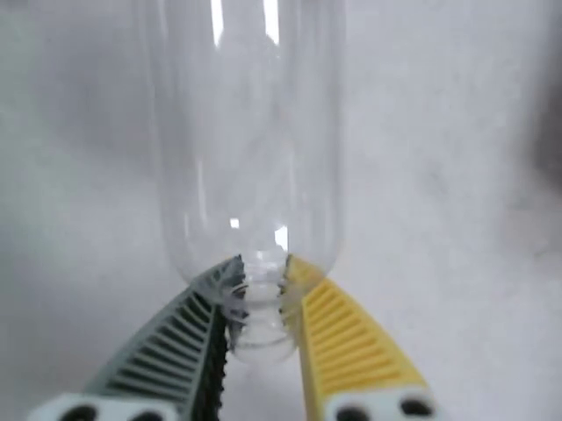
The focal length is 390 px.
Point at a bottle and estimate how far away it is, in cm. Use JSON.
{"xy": [260, 44], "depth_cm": 13.8}
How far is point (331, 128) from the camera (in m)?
0.155
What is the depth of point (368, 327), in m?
0.106
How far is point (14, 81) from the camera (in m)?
0.149
